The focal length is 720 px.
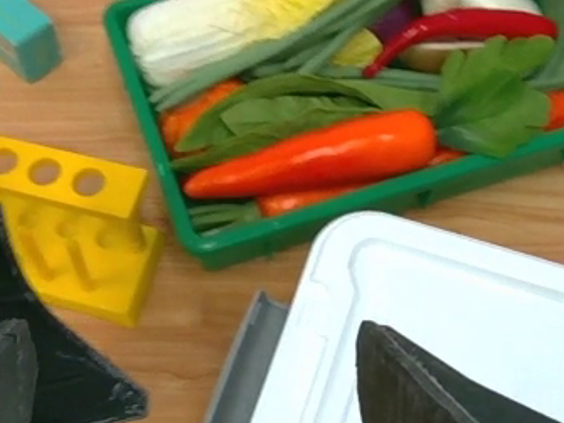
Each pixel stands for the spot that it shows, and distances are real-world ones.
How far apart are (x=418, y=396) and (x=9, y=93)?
58.1 centimetres

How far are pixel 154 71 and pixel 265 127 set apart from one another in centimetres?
11.3

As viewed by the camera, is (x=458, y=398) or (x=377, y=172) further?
(x=377, y=172)

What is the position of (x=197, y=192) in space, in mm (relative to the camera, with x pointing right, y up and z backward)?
(-59, 12, -499)

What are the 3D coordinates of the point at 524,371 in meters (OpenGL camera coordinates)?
(0.112, -0.075, -0.346)

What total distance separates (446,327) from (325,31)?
11.10 inches

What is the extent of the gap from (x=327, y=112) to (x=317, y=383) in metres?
0.241

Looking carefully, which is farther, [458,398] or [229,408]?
[229,408]

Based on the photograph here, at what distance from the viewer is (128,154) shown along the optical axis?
0.588 metres

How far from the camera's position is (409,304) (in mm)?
363

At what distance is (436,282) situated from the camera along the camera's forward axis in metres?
0.369

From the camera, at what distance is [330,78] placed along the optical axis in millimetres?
570

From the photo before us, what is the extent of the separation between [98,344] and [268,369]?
177 mm

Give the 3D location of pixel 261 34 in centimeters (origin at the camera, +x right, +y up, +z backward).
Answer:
(-1.7, 13.4, -56.3)

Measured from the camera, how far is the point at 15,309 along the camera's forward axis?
26.6 centimetres

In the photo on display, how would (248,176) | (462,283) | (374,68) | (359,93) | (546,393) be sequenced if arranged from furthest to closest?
(374,68) > (359,93) > (248,176) > (462,283) > (546,393)

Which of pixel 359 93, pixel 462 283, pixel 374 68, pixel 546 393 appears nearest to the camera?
pixel 546 393

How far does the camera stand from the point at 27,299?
26.7 cm

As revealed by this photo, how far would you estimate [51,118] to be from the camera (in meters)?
0.603

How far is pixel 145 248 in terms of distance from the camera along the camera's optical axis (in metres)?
0.525

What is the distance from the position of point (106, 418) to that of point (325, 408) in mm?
100

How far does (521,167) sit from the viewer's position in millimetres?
568

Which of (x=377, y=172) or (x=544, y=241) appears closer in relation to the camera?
(x=377, y=172)
